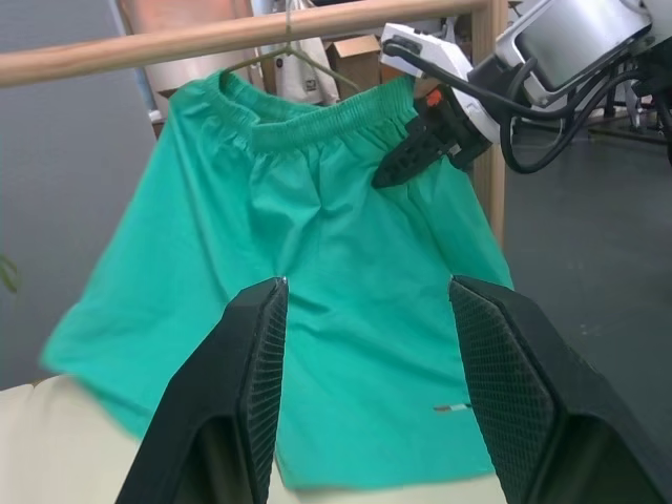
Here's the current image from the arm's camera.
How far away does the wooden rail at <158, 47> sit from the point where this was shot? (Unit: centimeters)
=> The wooden rail at <158, 47> sits about 38.3 cm away.
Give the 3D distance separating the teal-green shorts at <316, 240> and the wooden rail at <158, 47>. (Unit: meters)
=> About 0.234 m, straight-line.
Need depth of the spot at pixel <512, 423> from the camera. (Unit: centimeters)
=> Looks like 7.1 cm.
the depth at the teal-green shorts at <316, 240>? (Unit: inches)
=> It's roughly 15.4 in from the lens.
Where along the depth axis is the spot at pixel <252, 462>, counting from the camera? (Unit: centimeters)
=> That's 6.5 cm.
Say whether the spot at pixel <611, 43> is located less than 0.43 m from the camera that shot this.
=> yes
